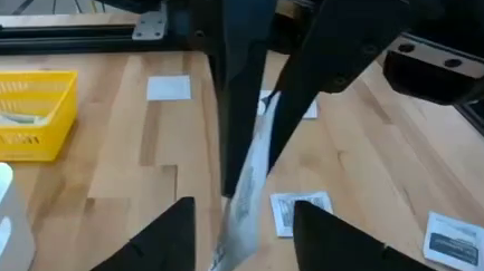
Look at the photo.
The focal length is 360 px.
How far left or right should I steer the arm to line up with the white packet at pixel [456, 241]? right 7.8 in
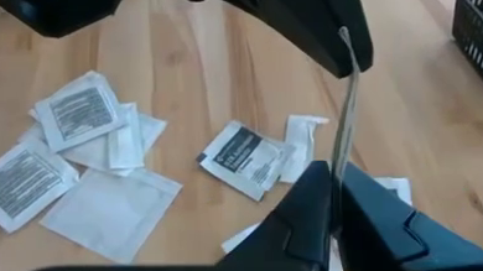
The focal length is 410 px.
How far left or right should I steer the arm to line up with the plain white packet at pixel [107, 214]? left 5.3 in
